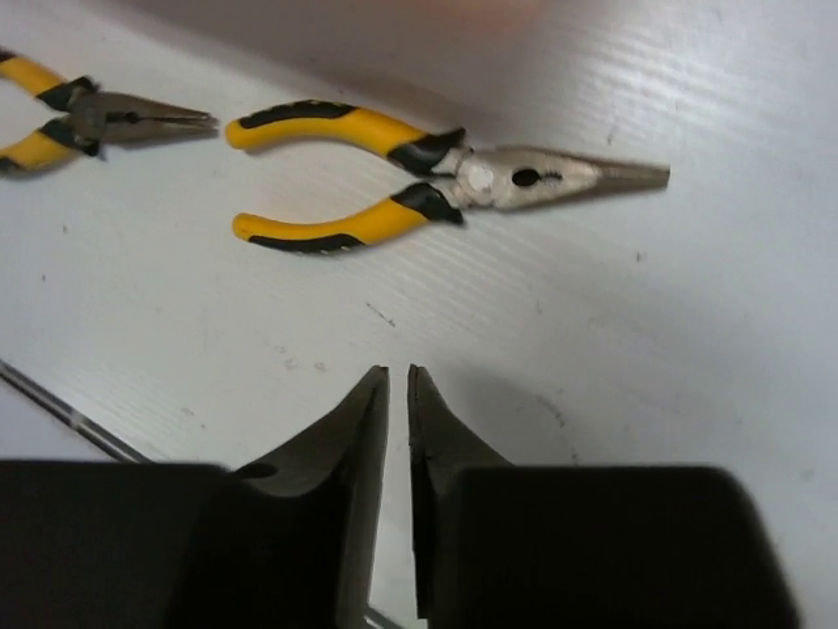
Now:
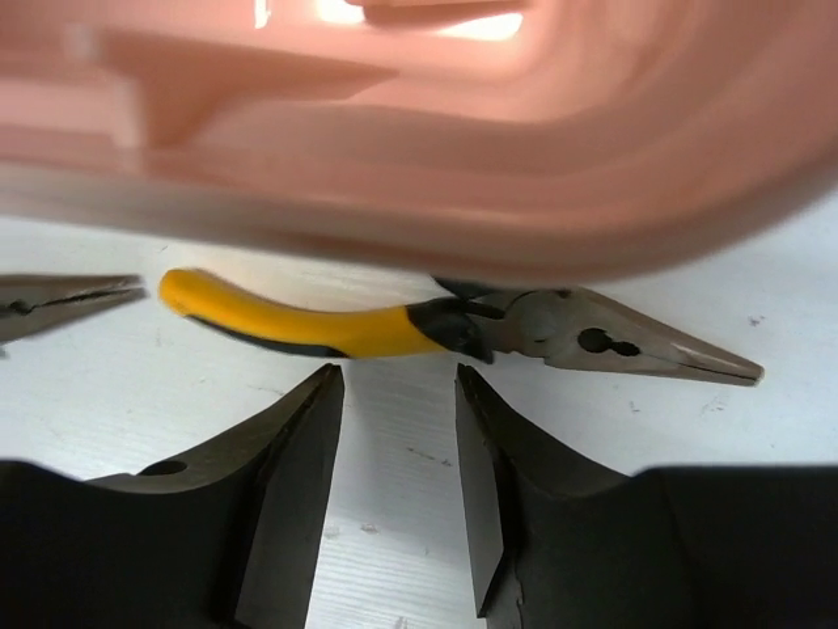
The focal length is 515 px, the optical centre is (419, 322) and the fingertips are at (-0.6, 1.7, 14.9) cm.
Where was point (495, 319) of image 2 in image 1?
[451, 180]
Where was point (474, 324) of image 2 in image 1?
[438, 190]
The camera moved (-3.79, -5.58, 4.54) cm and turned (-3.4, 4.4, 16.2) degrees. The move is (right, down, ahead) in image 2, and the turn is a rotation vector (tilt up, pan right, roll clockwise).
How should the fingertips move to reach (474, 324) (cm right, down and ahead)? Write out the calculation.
Match in image 1: (438, 190)
Lens distortion: small
Without the rotation = (438, 190) rotated by (3.4, -4.4, -16.2) degrees = (356, 162)
Parallax in y = 162 - 324 = -162 px
Pixels from centre = 162 - 322 = -160 px
Depth = (focal length * move down - pixels from centre * move ahead) / parallax = (515 * (-5.58) - (-160) * 4.54) / (-162) = (-2873.7 - (-726.4)) / (-162) = -2147.3 / (-162) = 13.3 cm
Right of the camera = (x - centre x) * depth / focal length = (474 - 419) * 13.3 / 515 = 1.4 cm
Down from the camera = (y - centre y) * depth / focal length = (324 - 322) * 13.3 / 515 = 0.1 cm
From the fingertips = (right, down, depth) - fingertips = (1.4, 0.1, 13.3) - (-0.6, 1.7, 14.9) = (2.0, -1.6, -1.6) cm
Between the fingers? no
